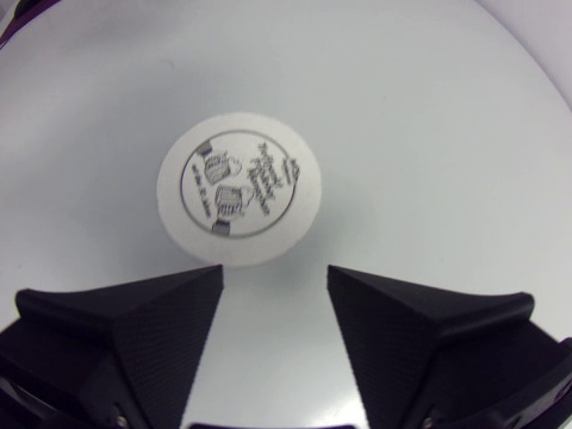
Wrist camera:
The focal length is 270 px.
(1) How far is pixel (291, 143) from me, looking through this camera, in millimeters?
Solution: Somewhere near 169 mm.
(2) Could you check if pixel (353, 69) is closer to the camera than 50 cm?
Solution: Yep.
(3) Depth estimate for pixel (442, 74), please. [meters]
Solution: I'd estimate 0.204 m.
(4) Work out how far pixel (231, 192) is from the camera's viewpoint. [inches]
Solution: It's about 6.2 in away.
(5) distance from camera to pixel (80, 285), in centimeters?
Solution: Around 13.4 cm.
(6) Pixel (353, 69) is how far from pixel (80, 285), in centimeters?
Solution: About 25.5 cm, straight-line.
